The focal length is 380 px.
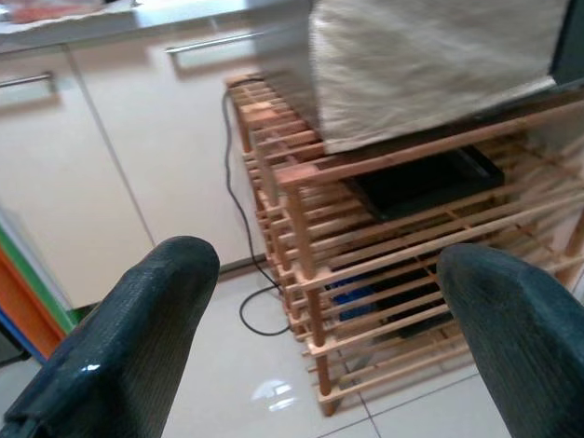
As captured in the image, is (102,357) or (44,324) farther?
(44,324)

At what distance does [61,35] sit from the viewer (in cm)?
72.5

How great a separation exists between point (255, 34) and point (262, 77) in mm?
95

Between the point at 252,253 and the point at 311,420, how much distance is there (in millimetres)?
480

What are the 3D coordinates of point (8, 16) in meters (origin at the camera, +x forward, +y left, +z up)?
(0.743, 0.550, 0.394)

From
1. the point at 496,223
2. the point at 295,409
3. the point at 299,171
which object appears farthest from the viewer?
the point at 295,409

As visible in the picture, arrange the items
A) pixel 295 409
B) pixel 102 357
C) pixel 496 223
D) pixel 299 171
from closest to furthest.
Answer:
pixel 102 357, pixel 299 171, pixel 496 223, pixel 295 409

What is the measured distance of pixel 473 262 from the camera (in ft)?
0.286

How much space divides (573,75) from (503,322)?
57.6 centimetres

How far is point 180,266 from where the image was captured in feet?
0.270

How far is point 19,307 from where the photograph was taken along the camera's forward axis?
3.180 feet

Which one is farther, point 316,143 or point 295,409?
point 295,409

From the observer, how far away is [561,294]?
0.067 m

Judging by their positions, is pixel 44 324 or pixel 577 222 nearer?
pixel 577 222

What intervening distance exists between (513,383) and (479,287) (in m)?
0.020

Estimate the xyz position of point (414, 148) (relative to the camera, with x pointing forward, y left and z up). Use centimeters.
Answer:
(47.2, -15.4, 8.8)

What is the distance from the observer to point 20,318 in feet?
3.189

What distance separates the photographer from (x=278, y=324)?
104.5cm

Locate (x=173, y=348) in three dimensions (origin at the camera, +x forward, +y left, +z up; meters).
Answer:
(0.077, 0.024, -0.026)

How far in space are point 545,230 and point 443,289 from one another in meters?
0.810

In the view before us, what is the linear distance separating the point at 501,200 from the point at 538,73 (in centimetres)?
36.0

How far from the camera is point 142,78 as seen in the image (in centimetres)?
81.1

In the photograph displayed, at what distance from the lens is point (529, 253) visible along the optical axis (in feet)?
2.574
